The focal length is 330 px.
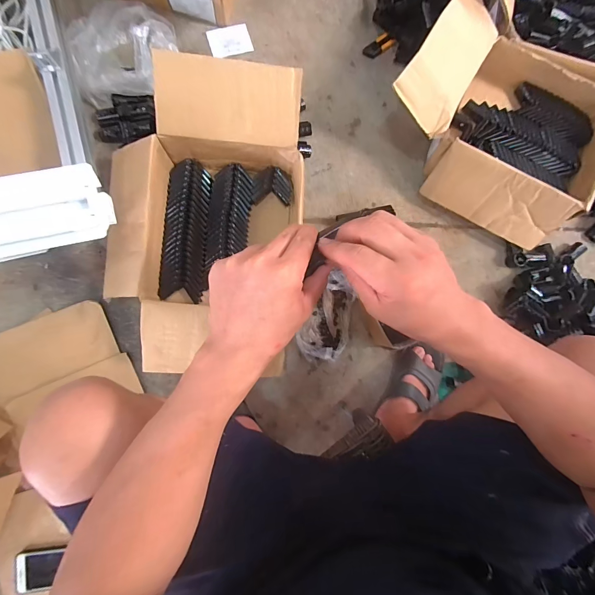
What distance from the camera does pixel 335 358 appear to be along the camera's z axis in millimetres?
746

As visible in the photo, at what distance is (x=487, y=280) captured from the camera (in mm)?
788

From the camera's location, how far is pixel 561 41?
726 millimetres

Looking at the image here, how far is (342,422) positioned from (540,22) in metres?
0.958

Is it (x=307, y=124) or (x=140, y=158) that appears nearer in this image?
(x=140, y=158)

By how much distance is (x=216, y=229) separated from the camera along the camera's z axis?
71.9cm

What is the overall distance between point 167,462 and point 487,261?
793 millimetres

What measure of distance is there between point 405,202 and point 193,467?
2.345 ft

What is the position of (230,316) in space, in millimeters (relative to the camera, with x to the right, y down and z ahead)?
(-59, 17, 289)

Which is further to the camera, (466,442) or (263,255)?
(466,442)

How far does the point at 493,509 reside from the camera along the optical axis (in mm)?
417

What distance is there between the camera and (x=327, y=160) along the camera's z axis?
786 mm

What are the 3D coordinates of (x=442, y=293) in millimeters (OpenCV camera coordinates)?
(117, -3, 266)

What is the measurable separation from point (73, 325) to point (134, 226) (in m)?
0.275

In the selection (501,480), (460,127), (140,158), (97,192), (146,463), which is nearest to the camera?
(146,463)

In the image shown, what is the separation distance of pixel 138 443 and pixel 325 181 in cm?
67.1

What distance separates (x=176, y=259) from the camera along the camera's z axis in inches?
27.58

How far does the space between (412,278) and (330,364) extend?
0.533 m

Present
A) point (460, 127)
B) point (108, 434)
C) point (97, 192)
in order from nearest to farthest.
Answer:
point (108, 434), point (97, 192), point (460, 127)

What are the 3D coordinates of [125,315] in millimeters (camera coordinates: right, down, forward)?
(-376, 39, 721)

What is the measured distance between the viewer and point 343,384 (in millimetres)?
760

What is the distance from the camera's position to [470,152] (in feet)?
2.220

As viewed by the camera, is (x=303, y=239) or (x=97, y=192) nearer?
(x=303, y=239)
